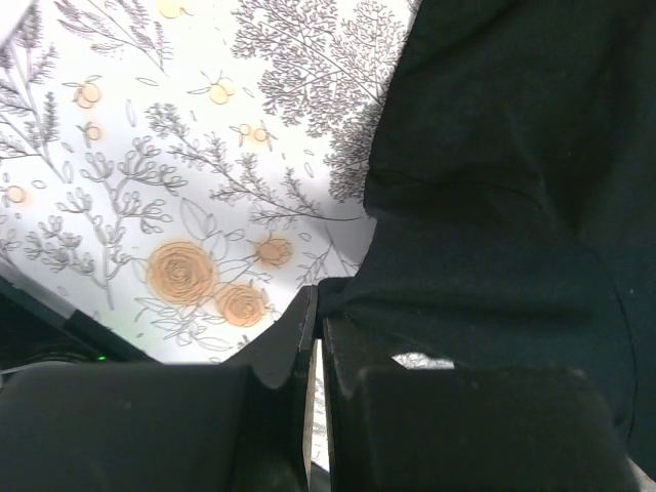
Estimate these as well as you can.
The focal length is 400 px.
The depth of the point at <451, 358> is 22.9 centimeters.
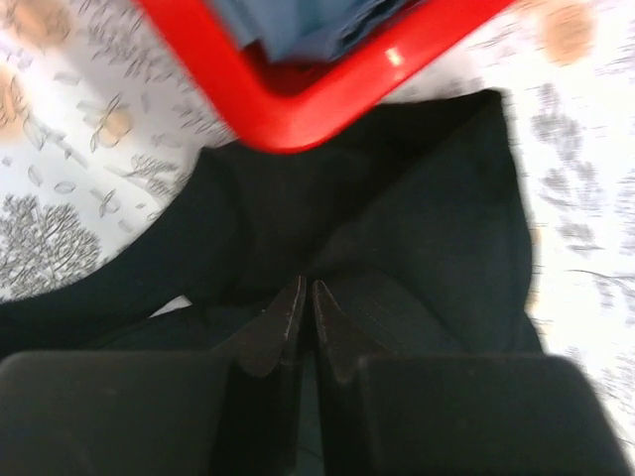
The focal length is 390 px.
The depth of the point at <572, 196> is 21.7 centimeters.
